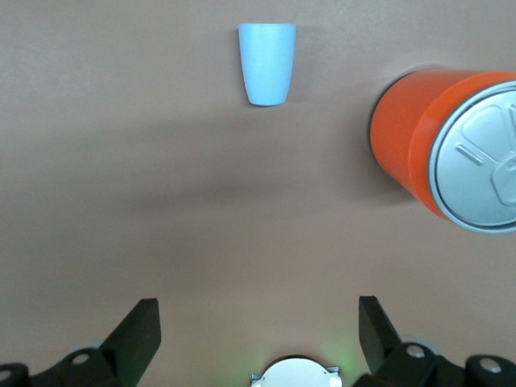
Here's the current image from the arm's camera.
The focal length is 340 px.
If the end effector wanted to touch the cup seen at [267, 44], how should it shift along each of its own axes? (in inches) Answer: 0.2 in left, 7.9 in up and 11.7 in forward.
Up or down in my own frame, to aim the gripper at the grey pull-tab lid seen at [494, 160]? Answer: Up.
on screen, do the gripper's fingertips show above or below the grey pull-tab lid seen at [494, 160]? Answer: Below.
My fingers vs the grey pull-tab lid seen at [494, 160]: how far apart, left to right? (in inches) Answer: 9.1 in right.
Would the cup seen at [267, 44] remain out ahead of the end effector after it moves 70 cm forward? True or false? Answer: False.
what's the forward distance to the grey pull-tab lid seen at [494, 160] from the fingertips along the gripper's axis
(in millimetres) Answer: 187 mm.
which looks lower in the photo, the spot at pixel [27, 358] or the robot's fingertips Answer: The spot at pixel [27, 358].
